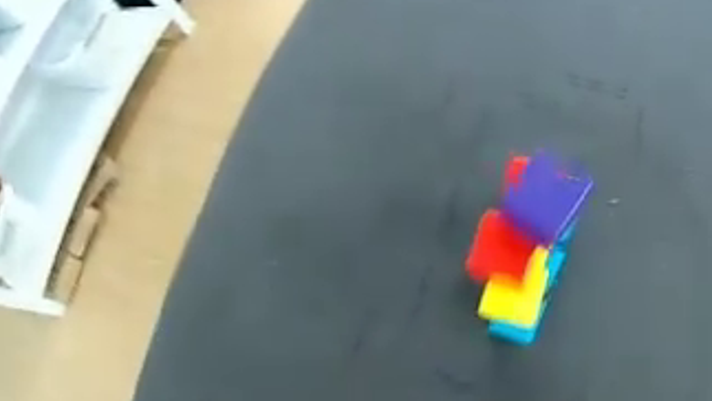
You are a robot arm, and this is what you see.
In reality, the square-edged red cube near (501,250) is 3cm wide.
